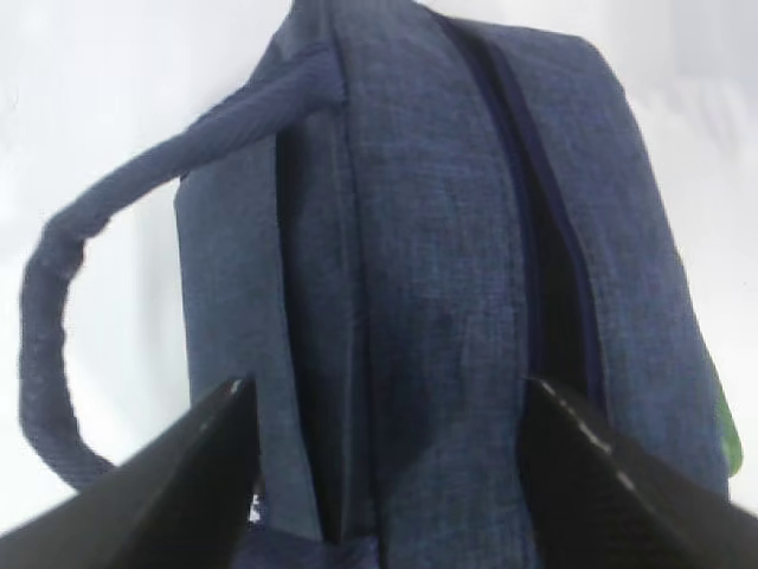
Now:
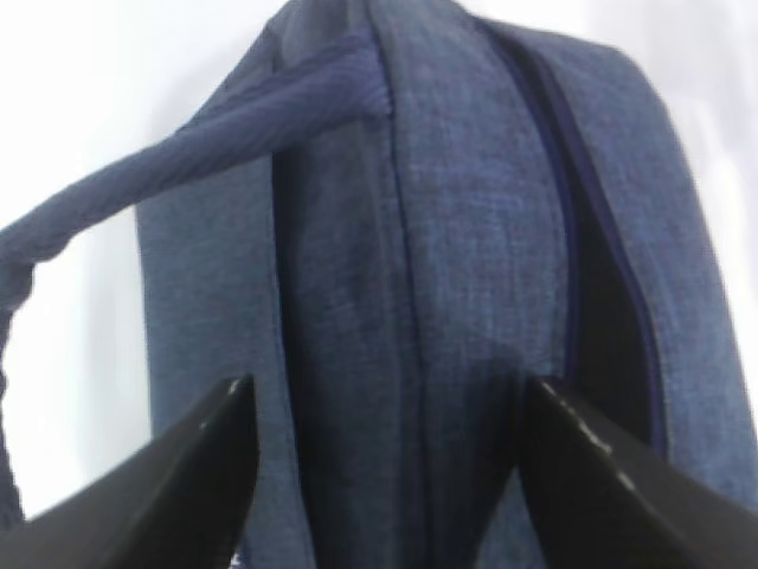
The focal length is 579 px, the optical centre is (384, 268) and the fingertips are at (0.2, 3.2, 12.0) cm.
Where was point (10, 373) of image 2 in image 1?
[69, 331]
